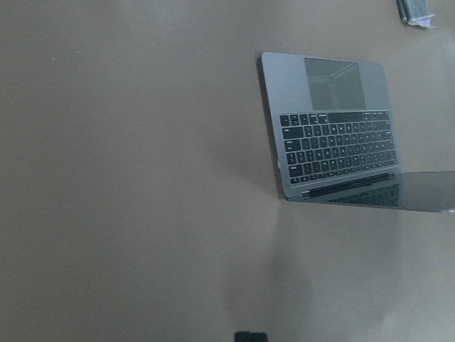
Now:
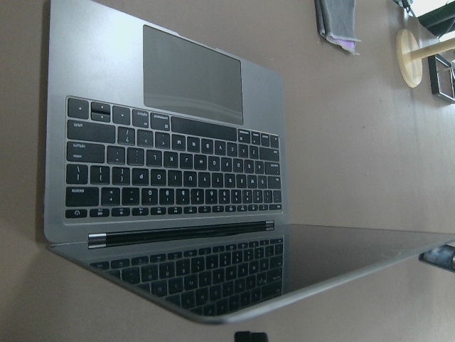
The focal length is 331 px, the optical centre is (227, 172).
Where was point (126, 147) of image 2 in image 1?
[309, 138]
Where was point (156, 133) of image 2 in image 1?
[322, 126]
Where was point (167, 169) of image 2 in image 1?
[330, 148]
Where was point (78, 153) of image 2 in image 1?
[289, 146]
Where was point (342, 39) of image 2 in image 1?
[420, 19]
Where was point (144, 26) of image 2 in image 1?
[304, 58]
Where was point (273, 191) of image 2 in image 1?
[390, 151]
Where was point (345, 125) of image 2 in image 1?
[431, 90]
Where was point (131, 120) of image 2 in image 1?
[308, 121]
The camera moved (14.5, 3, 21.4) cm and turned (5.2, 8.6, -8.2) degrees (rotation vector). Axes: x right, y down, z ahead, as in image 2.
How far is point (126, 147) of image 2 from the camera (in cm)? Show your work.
In image 1: (309, 138)
Lens distortion: small
Without the rotation = (309, 138) rotated by (-5.2, -8.6, 8.2) degrees = (259, 177)
Parallax in x = 259 - 126 = 133 px
Pixels from centre = 259 - 227 = 32 px
Depth = (focal length * move right - pixels from centre * move ahead) / parallax = (331 * 14.5 - 32 * 21.4) / 133 = (4799.5 - 684.8) / 133 = 4114.7 / 133 = 30.9 cm
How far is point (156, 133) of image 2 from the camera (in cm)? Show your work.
In image 1: (322, 126)
Lens distortion: small
Without the rotation = (322, 126) rotated by (-5.2, -8.6, 8.2) degrees = (273, 167)
Parallax in x = 273 - 156 = 117 px
Pixels from centre = 273 - 227 = 46 px
Depth = (focal length * move right - pixels from centre * move ahead) / parallax = (331 * 14.5 - 46 * 21.4) / 117 = (4799.5 - 984.4) / 117 = 3815.1 / 117 = 32.6 cm
